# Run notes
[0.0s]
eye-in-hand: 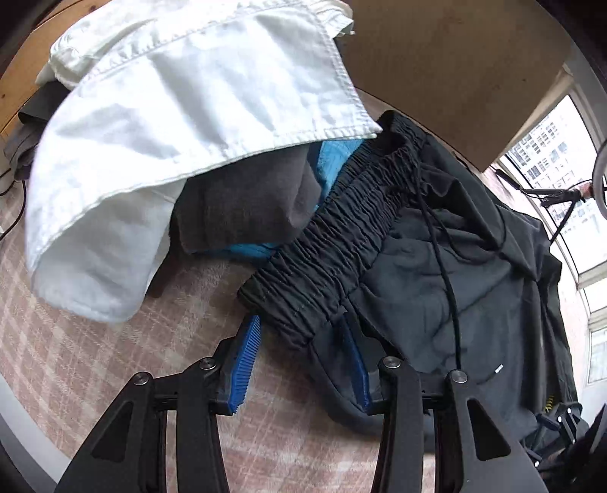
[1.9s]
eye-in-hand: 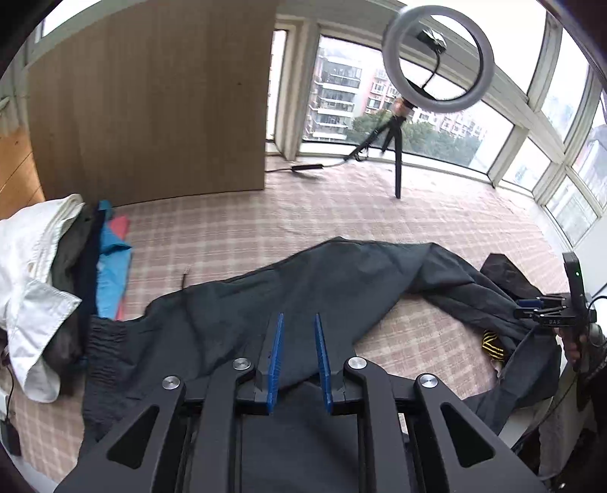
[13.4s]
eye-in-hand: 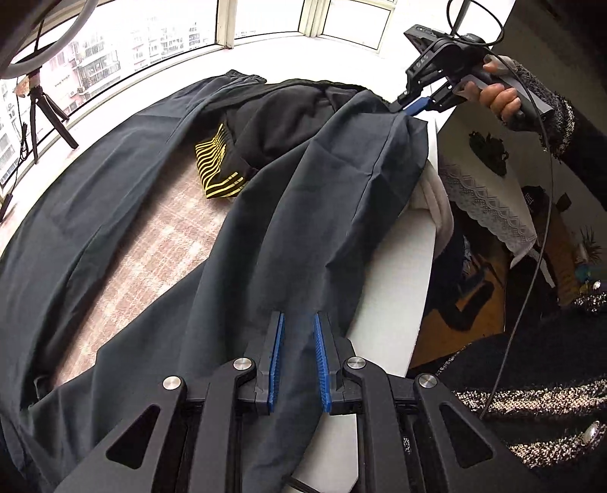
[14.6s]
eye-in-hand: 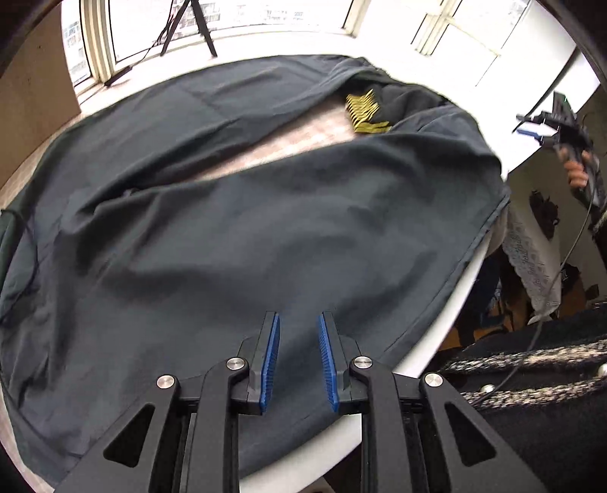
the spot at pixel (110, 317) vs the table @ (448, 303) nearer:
the spot at pixel (110, 317)
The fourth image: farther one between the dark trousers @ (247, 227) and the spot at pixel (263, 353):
the dark trousers @ (247, 227)
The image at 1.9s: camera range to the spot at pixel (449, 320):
319 mm
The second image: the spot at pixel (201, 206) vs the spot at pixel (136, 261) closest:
the spot at pixel (136, 261)
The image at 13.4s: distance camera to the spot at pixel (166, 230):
190 mm
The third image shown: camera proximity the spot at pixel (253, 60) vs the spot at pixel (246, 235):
the spot at pixel (246, 235)
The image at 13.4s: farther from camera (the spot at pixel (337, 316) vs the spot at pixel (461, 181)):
the spot at pixel (461, 181)
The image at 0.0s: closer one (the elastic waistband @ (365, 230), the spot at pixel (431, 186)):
the elastic waistband @ (365, 230)
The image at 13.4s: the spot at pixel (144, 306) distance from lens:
156 mm
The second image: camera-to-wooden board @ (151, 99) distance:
244 mm
